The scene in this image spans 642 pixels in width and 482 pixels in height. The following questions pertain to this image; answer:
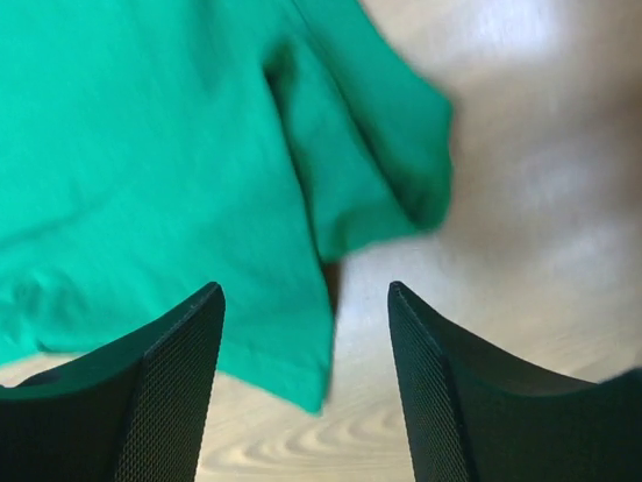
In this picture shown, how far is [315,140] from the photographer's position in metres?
0.186

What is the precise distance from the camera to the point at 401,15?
0.167 metres

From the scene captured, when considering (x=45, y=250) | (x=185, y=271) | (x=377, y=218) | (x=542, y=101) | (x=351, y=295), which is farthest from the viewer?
(x=45, y=250)

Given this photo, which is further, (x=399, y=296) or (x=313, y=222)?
(x=313, y=222)

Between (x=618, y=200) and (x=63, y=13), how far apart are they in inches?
9.92

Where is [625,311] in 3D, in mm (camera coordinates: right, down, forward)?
(117, 27, 174)

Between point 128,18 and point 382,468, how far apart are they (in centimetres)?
25.0

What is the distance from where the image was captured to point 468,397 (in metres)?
0.067

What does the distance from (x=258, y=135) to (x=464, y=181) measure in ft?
0.286

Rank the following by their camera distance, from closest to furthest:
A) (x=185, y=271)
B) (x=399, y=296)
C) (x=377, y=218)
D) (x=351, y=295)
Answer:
(x=399, y=296) → (x=377, y=218) → (x=351, y=295) → (x=185, y=271)

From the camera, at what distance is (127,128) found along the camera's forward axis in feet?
0.712

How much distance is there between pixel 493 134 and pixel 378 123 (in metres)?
0.044

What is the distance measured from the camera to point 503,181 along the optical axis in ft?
0.570

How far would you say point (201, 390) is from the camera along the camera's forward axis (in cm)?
12.1

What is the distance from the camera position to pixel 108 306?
0.848ft

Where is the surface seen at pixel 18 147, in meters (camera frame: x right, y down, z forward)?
(-0.165, -0.051, 0.246)

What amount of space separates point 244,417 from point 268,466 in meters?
0.033

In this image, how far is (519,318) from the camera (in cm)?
18.9

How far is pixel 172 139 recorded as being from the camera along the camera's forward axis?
0.210 meters

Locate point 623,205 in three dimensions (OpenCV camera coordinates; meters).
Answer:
(0.110, -0.013, 0.163)

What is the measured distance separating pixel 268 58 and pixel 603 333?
17.3cm

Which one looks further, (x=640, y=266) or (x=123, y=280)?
(x=123, y=280)

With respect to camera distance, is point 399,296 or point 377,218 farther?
point 377,218
